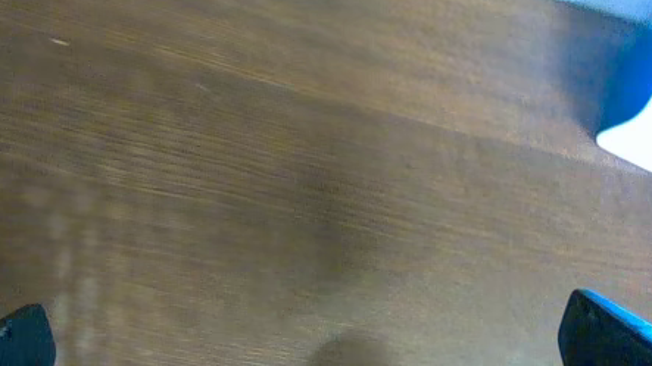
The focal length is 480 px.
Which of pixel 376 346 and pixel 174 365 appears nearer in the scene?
pixel 174 365

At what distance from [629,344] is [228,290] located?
1.075 ft

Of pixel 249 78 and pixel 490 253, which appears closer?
pixel 249 78

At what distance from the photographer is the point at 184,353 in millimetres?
361

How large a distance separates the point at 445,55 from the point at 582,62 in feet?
0.461

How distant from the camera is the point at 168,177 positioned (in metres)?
0.367

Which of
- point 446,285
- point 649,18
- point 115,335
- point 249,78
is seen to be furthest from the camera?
point 649,18

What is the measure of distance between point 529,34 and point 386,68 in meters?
0.147

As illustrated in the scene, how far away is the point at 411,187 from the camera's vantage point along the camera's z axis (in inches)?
16.28

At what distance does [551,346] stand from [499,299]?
357mm

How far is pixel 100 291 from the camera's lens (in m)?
0.350

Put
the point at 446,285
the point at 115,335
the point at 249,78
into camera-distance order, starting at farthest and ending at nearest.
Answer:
the point at 446,285, the point at 249,78, the point at 115,335

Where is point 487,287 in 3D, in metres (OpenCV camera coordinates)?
(0.138, 0.089, 0.423)

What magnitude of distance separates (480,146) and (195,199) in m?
0.251

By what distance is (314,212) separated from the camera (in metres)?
0.392

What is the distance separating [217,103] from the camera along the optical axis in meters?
0.380

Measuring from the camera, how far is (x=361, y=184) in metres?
0.403

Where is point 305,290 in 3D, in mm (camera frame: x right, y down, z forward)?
(-17, 85, 386)

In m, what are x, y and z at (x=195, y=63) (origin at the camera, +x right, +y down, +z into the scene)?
(-0.107, -0.097, 0.378)

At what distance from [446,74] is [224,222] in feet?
0.766

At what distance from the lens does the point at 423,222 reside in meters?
0.413

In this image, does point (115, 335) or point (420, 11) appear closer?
point (115, 335)

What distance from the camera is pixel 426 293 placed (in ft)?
1.343
